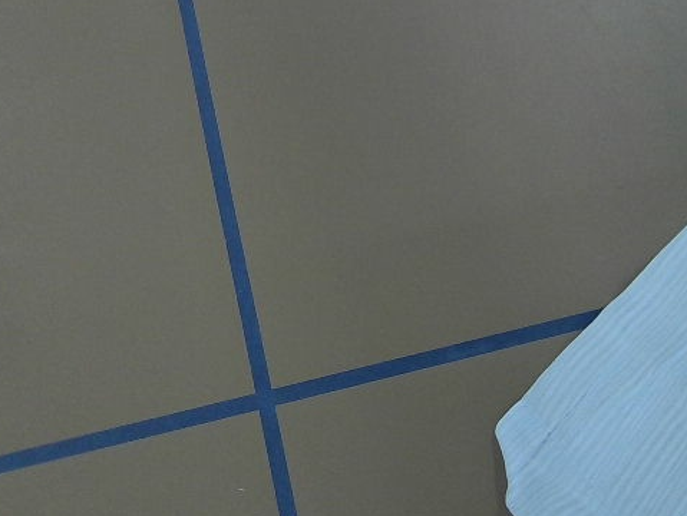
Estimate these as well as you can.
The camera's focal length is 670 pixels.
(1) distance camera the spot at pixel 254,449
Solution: Roughly 401 mm.
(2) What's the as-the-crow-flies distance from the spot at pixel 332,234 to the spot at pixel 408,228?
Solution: Roughly 49 mm.
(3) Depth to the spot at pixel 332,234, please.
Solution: Roughly 429 mm.
